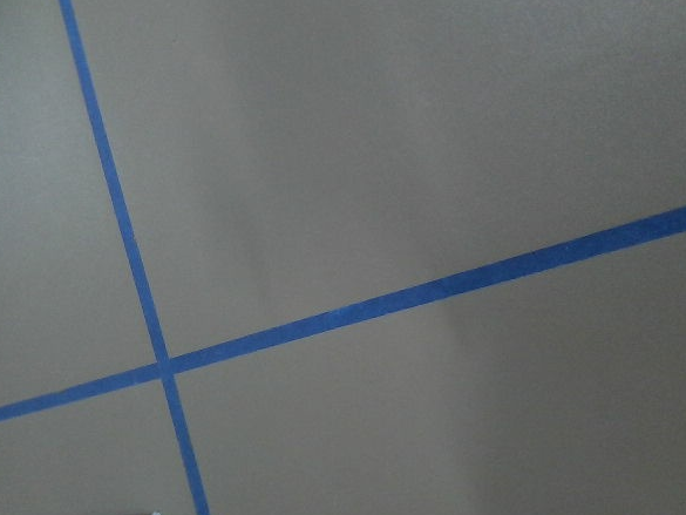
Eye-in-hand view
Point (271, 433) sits 308 millimetres from the camera.
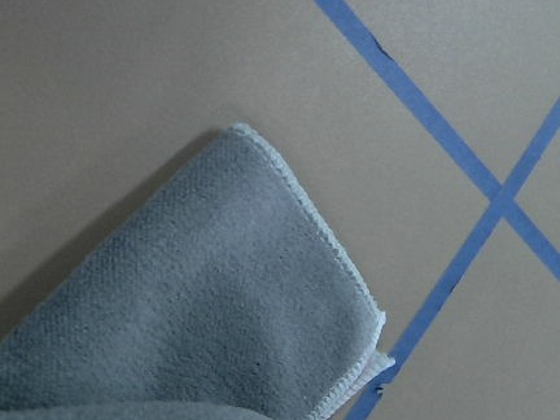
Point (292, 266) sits 234 millimetres from the camera.
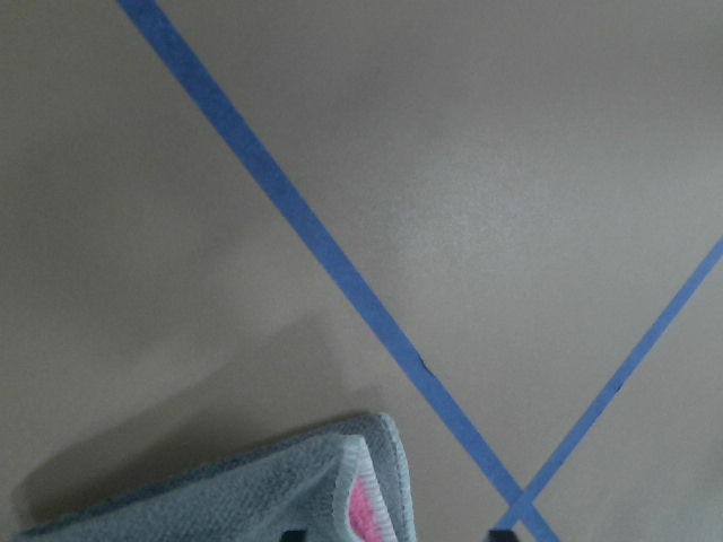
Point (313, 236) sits 200 millimetres from the camera.
